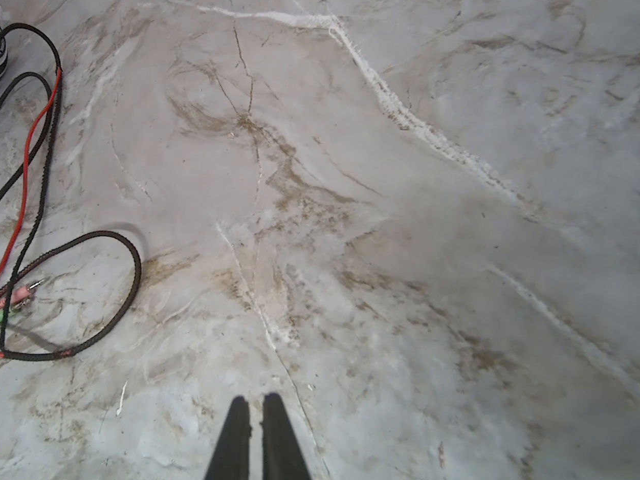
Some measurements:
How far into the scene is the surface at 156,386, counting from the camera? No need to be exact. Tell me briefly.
201 millimetres or so.
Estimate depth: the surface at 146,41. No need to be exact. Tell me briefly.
Estimated at 308 millimetres.
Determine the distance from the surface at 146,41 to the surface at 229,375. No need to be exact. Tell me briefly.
Around 307 millimetres.
